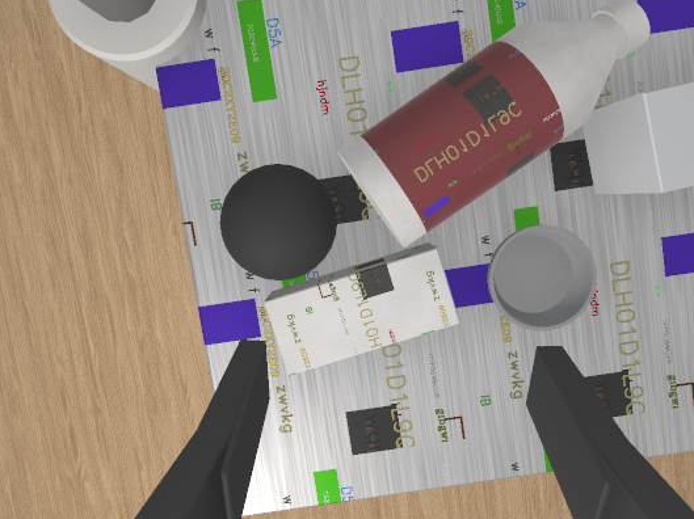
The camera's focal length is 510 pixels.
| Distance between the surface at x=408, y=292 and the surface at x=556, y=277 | 4.0 inches |
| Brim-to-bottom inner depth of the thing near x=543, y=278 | 0.6 inches |
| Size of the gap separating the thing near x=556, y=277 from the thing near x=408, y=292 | 1.0 inches |
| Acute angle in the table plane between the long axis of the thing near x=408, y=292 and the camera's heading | 73 deg |
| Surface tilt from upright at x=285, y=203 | 66 deg |
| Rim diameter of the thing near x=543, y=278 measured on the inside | 2.4 inches |
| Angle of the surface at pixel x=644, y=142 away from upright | 1 deg |
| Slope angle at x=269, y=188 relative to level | 36 deg |
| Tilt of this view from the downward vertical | 7 deg |
